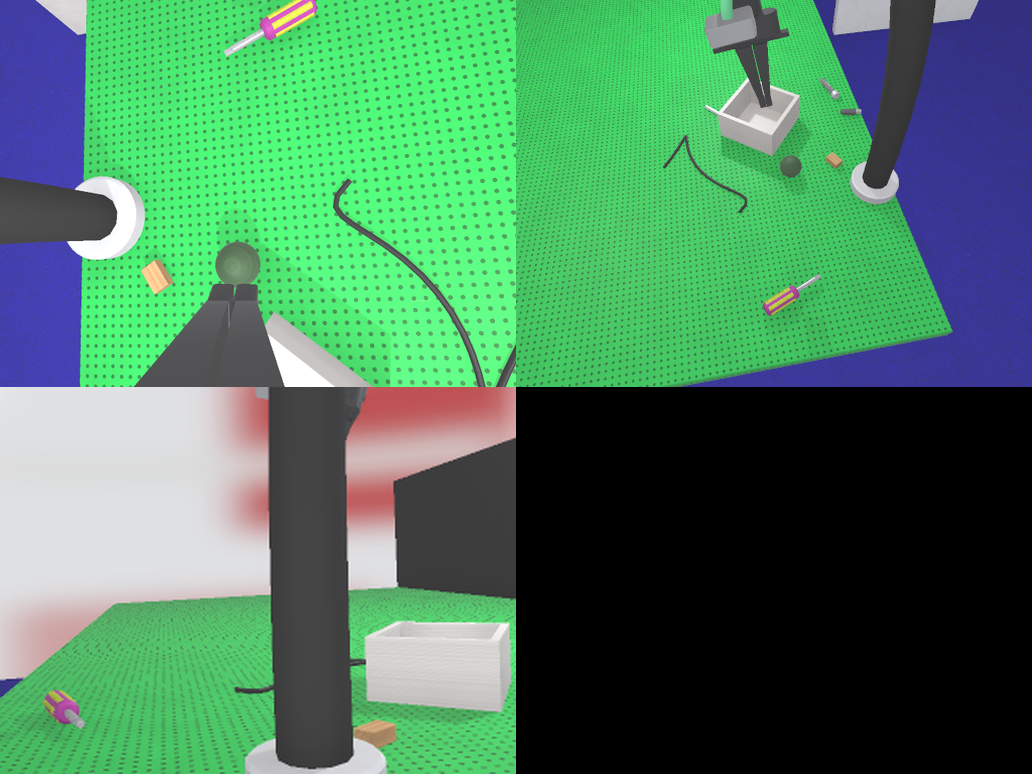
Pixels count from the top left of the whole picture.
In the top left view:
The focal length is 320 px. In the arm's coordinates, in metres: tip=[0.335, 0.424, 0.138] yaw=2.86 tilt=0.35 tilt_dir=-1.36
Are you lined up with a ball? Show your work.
Ball: pixel (237, 264)
Spot straight below the gripper: (285, 263)
Offset right in the image ~ -0.037 m
Offset up in the image ~ 0.002 m
Image right, in the arm's axes = (cos(yaw), sin(yaw)) = (cos(2.86), sin(2.86)) = (-0.961, 0.278)
Image up, in the arm's axes = (-sin(yaw), cos(yaw)) = (-0.278, -0.961)
Move = offset right * image right + offset up * image up = -0.037 * (-0.961, 0.278) + 0.002 * (-0.278, -0.961) = (0.035, -0.012) m
Goal = tip + move = (0.335, 0.424) + (0.035, -0.012) = (0.370, 0.412) m
Length of the move = sqrt(0.035**2 + (-0.012)**2) = 0.037 m
Lined up (within 0.02 m)? 0.037 >= 0.02, so no
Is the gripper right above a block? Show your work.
Block: pixel (156, 276)
Spot straight below the gripper: (285, 263)
Offset right in the image ~ -0.130 m
Offset up in the image ~ -0.015 m
Image right, in the arm's axes = (cos(yaw), sin(yaw)) = (cos(2.86), sin(2.86)) = (-0.961, 0.278)
Image up, in the arm's axes = (-sin(yaw), cos(yaw)) = (-0.278, -0.961)
Move = offset right * image right + offset up * image up = -0.130 * (-0.961, 0.278) + (-0.015) * (-0.278, -0.961) = (0.129, -0.022) m
Goal = tip + move = (0.335, 0.424) + (0.129, -0.022) = (0.464, 0.402) m
Length of the move = sqrt(0.129**2 + (-0.022)**2) = 0.131 m
Lined up (within 0.02 m)? 0.131 >= 0.02, so no
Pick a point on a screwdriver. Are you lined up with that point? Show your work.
Screwdriver: pixel (279, 22)
Spot straight below the gripper: (285, 263)
Offset right in the image ~ 0.000 m
Offset up in the image ~ 0.244 m
Image right, in the arm's axes = (cos(yaw), sin(yaw)) = (cos(2.86), sin(2.86)) = (-0.961, 0.278)
Image up, in the arm's axes = (-sin(yaw), cos(yaw)) = (-0.278, -0.961)
Move = offset right * image right + offset up * image up = 0.000 * (-0.961, 0.278) + 0.244 * (-0.278, -0.961) = (-0.068, -0.234) m
Goal = tip + move = (0.335, 0.424) + (-0.068, -0.234) = (0.267, 0.190) m
Length of the move = sqrt((-0.068)**2 + (-0.234)**2) = 0.244 m
Lined up (within 0.02 m)? 0.244 >= 0.02, so no
